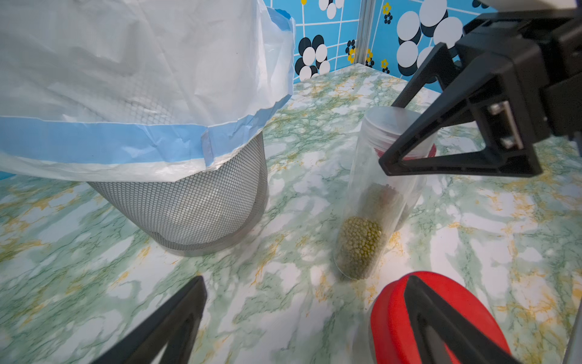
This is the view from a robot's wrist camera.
Should someone who says the tall jar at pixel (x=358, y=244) appears left of the gripper in the wrist camera view be corrected?
yes
If only the gripper can be moved, which way, left or right, should it go in the camera image to line up with the tall jar?
right
